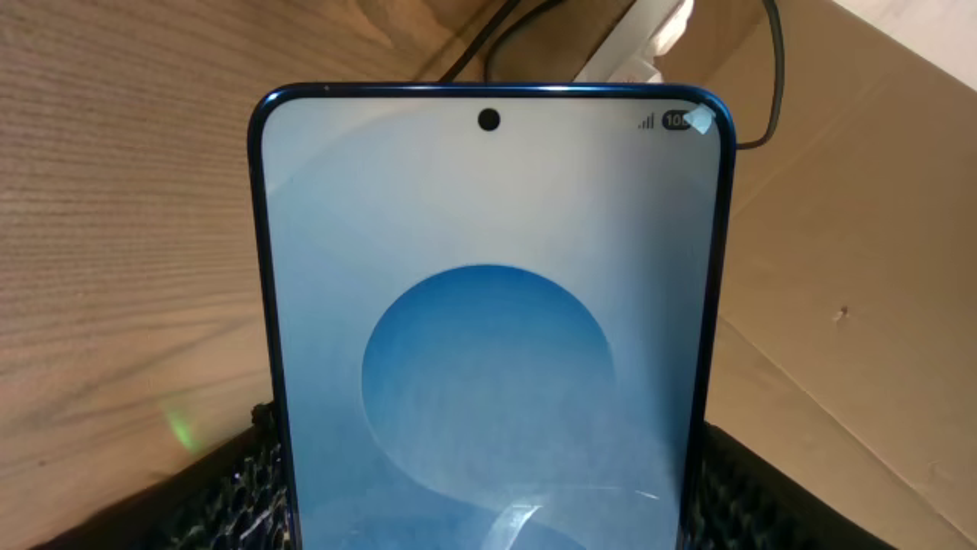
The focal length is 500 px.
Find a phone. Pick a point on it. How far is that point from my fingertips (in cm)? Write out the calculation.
Where the fingertips would meet: pixel (487, 451), depth ≈ 9.5 cm
Phone: pixel (490, 219), depth ≈ 7.9 cm
Ahead = object depth − fingertip depth = 7.9 − 9.5 = -1.6 cm
Right of the fingertips ≈ 0.1 cm
Down from the fingertips ≈ -4.3 cm
Straight-line distance = √(ahead² + right² + down²) = √((-1.6)² + 0.1² + (-4.3)²) = 4.6 cm
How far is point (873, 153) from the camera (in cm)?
66.6
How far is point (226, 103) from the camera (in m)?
0.18
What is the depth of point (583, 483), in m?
0.09
